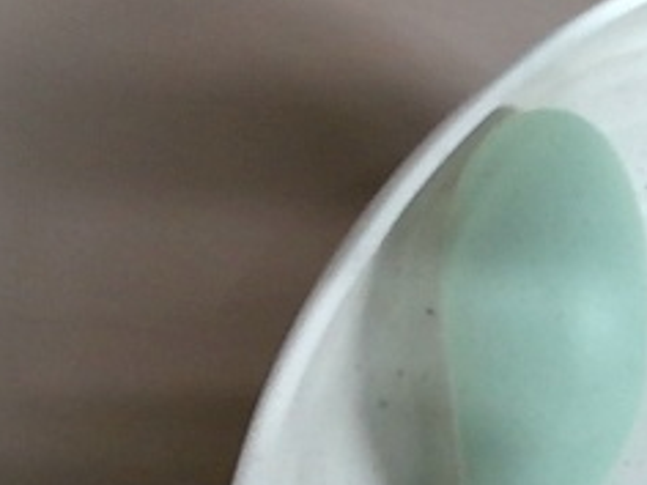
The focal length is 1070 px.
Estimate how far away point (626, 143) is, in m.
0.173
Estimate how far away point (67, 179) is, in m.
0.265
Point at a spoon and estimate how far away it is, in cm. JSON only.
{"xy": [546, 297], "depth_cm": 16.1}
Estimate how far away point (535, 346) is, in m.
0.162
